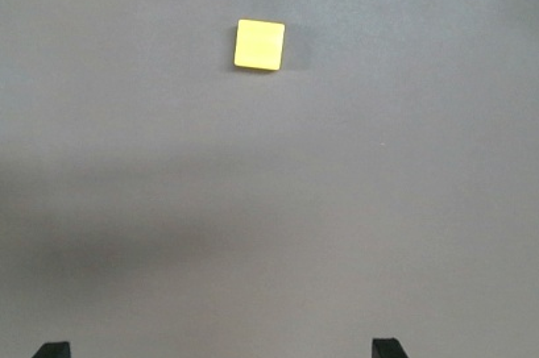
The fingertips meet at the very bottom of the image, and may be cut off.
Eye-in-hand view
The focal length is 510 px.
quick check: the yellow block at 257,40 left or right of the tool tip With respect to the fingers, the yellow block at 257,40 is located on the right.
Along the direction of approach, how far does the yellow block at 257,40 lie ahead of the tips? The forward distance from the fingertips along the tool axis to the yellow block at 257,40 is 40.4 cm.
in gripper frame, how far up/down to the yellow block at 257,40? For the arm to point straight at the yellow block at 257,40, its up/down shift in the gripper's frame is 14.7 cm up.
